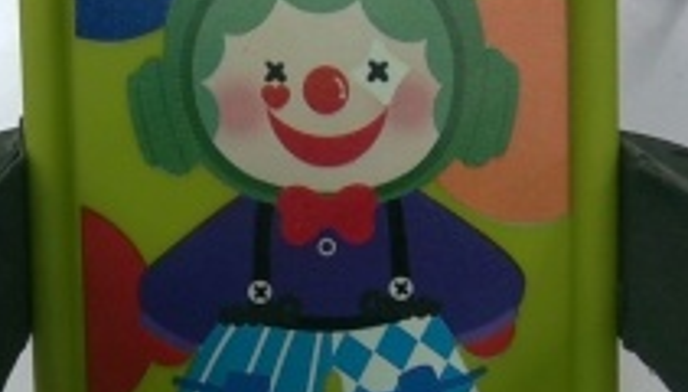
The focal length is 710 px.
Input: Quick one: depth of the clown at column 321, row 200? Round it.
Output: Roughly 0.08 metres from the viewpoint.
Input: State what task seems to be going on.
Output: The gripper seems to be grasping or handling a green object with a clown picture on it.
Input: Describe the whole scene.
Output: A lime-green panel printed with a cartoon clown fills most of the view. The clown has green hair, a red nose, a red bow tie, a purple top and blue and white trousers, with colored round shapes behind it. Dark gripper fingers sit at the left and right edges against a pale background.
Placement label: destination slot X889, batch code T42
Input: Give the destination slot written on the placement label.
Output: X889
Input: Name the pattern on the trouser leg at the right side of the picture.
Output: Blue and white diamonds
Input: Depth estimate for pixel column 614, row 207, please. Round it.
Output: Roughly 0.09 metres.
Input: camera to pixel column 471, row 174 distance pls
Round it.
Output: Its depth is about 0.09 metres.
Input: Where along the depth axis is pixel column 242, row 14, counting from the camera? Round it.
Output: Estimated at 0.08 metres.
